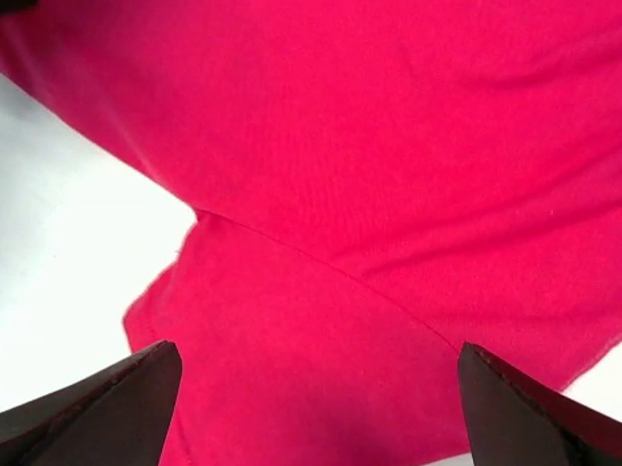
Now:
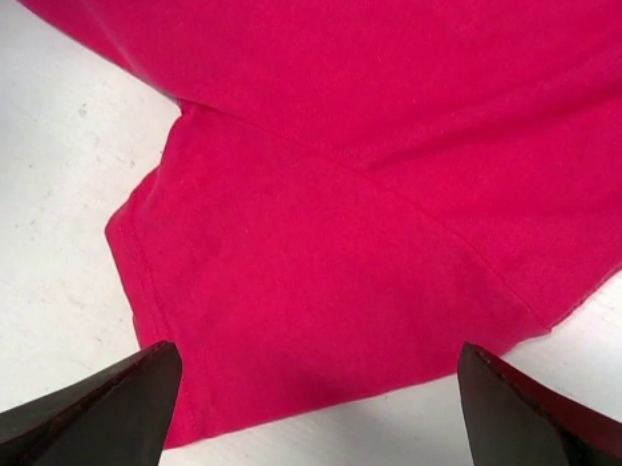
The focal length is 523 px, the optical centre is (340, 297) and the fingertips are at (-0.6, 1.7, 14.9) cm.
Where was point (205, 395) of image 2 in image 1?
out of view
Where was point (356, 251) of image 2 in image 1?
[351, 347]
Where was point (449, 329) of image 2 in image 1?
[435, 419]
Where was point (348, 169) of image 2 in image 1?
[344, 274]
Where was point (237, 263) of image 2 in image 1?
[242, 354]
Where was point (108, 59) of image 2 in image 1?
[133, 168]
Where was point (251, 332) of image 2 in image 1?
[253, 416]
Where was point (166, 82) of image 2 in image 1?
[184, 192]
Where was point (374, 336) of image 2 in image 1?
[366, 424]
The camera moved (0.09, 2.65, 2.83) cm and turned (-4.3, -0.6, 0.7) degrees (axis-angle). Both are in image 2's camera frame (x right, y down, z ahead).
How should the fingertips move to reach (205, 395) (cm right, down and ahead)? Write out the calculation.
Match in image 1: out of view, so can't triangulate
Depth ≈ 26.4 cm
Right of the camera = (x - centre x) · depth / focal length = (205 - 340) · 26.4 / 523 = -6.8 cm
Down from the camera = (y - centre y) · depth / focal length = (395 - 297) · 26.4 / 523 = 4.9 cm
From the fingertips = (right, down, depth) - fingertips = (-6.8, 4.9, 26.4) - (-0.6, 1.7, 14.9) = (-6.2, 3.2, 11.5) cm
Between the fingers? no
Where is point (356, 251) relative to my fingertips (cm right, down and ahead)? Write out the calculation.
Match in image 1: (351, 347)
Lens distortion: small
Corrected for the turn = (351, 347) rotated by (4.3, 0.6, -0.7) degrees = (357, 307)
Disparity in y = 307 - 251 = 56 px
Pixels from centre = 307 - 297 = 10 px
Depth = (focal length · move down - pixels from centre · move ahead) / disparity = (523 · 2.65 - 10 · 2.83) / 56 = (1385.95 - 28.3) / 56 = 1357.65 / 56 = 24.2 cm
Right of the camera = (x - centre x) · depth / focal length = (356 - 340) · 24.2 / 523 = 0.7 cm
Down from the camera = (y - centre y) · depth / focal length = (251 - 297) · 24.2 / 523 = -2.1 cm
From the fingertips = (right, down, depth) - fingertips = (0.7, -2.1, 24.2) - (-0.6, 1.7, 14.9) = (1.3, -3.8, 9.3) cm
Between the fingers? no
